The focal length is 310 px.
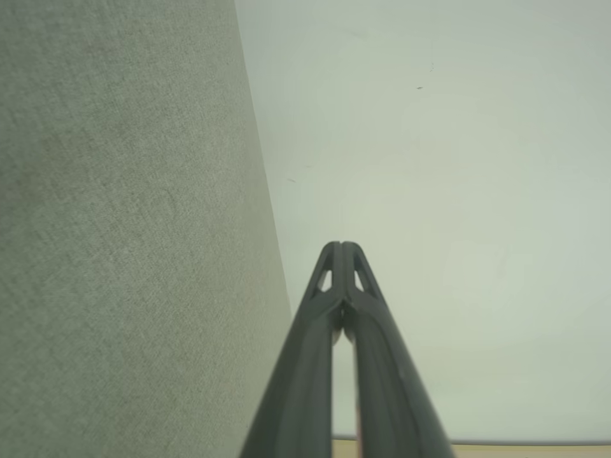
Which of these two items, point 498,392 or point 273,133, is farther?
point 498,392

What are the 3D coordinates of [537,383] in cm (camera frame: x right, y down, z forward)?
(58.6, 39.2, 70.0)

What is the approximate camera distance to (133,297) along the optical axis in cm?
18.0

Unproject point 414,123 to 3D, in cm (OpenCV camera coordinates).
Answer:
(17.3, -16.9, 48.3)

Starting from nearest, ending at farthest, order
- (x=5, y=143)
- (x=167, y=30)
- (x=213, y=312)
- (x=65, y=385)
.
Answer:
(x=5, y=143) → (x=65, y=385) → (x=167, y=30) → (x=213, y=312)

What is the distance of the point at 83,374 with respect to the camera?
0.495 ft

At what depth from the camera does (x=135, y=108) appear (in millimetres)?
182

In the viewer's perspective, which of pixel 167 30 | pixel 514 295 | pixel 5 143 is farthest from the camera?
pixel 514 295

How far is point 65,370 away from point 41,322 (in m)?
0.03

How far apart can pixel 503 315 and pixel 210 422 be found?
0.63m

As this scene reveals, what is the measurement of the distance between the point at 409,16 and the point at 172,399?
0.53 metres

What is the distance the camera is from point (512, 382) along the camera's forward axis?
2.355 feet

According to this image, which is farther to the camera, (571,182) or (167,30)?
(571,182)

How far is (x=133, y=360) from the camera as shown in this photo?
18.1 cm

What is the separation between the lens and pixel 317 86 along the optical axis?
488 mm

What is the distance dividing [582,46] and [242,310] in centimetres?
57.7

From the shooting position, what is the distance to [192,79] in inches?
9.77

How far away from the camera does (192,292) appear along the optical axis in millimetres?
238

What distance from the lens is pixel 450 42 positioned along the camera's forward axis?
428 mm

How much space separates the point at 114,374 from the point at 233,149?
23.0cm

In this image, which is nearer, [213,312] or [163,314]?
[163,314]

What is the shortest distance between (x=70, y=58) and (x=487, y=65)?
1.625 feet

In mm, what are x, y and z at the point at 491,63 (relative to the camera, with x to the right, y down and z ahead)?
(270, -241, 428)
